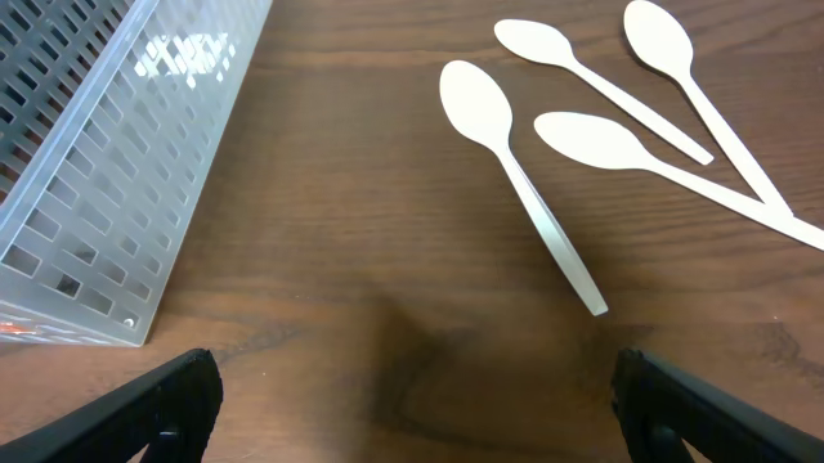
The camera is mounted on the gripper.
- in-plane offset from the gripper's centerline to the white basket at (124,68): Left 12.2 cm / up 6.0 cm.
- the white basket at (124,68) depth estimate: 17.7 cm.
